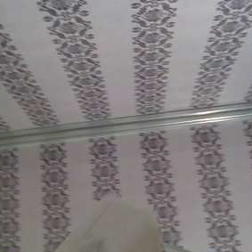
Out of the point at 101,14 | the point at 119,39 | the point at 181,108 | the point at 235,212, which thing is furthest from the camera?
the point at 181,108

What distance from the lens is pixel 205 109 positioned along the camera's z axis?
0.937 meters

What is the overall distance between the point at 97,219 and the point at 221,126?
879 millimetres

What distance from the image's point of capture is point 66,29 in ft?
1.871

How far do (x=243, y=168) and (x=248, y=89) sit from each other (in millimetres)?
196

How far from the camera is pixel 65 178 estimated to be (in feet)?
2.969

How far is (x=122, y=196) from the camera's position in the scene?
0.882 meters

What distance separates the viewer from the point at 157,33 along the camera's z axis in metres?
0.614

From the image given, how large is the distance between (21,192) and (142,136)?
352 mm

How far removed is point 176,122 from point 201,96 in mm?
102

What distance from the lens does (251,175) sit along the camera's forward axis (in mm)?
883

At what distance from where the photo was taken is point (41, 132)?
3.052 feet

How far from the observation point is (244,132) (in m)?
0.921

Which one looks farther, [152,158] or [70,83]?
[152,158]

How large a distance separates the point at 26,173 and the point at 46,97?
24.9 centimetres

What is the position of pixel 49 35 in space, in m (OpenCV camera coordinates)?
(-0.126, -0.149, 0.576)

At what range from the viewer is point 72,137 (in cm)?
93.8

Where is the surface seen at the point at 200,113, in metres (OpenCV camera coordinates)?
(0.193, -0.031, 0.931)

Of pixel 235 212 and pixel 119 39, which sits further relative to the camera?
pixel 235 212

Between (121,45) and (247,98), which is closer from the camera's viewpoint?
(121,45)

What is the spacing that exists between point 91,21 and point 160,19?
111mm

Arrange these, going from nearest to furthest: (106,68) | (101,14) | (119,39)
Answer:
(101,14), (119,39), (106,68)

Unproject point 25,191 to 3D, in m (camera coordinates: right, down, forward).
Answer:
(-0.265, 0.171, 0.899)
